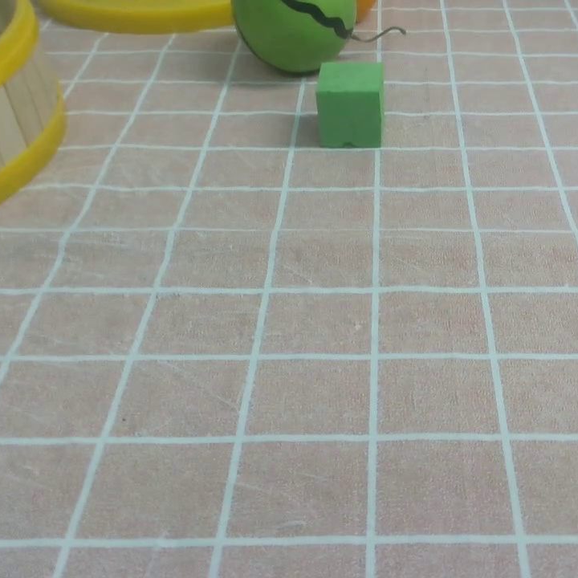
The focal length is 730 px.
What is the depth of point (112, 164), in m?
0.39
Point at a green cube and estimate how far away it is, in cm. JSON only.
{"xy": [351, 81], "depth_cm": 39.0}
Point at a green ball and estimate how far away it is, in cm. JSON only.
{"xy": [294, 30], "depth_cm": 42.9}
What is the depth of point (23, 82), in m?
0.36
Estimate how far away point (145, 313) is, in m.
0.31
